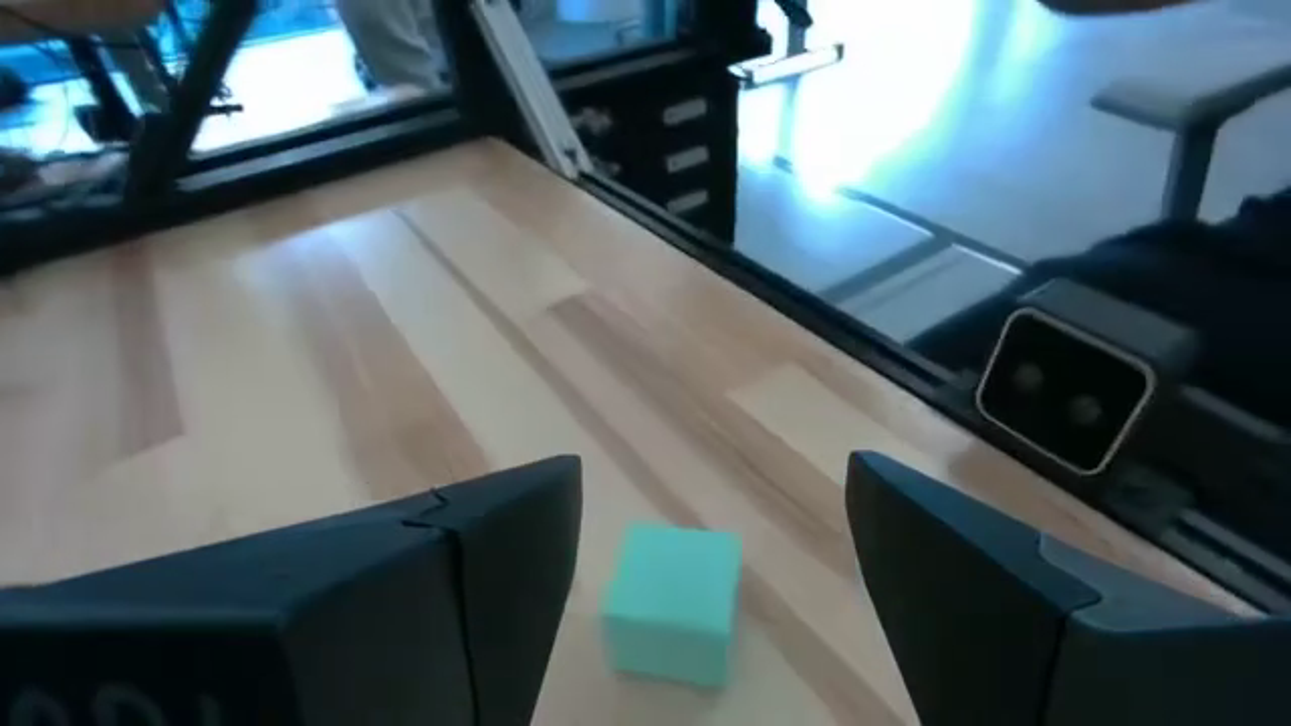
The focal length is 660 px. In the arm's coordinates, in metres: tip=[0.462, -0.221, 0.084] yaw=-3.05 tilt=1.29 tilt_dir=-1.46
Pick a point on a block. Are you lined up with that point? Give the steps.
Block: at (670, 593)
Going straight down, the gripper lands at: (716, 653)
Gap right in the picture ≈ -0.010 m
Gap up in the picture ≈ 0.013 m
Picture right, in the arm's axes = (cos(yaw), sin(yaw)) = (cos(-3.05), sin(-3.05)) = (-0.996, -0.091)
Picture up, in the arm's axes = (-sin(yaw), cos(yaw)) = (0.091, -0.996)
Move = gap right * picture right + gap up * picture up = -0.010 * (-0.996, -0.091) + 0.013 * (0.091, -0.996) = (0.011, -0.012) m
Goal = tip + move = (0.462, -0.221) + (0.011, -0.012) = (0.473, -0.233) m
Length of the move = sqrt(0.011^2 + (-0.012)^2) = 0.016 m
Lined up (within 0.02 m)? 0.016 < 0.02, so yes
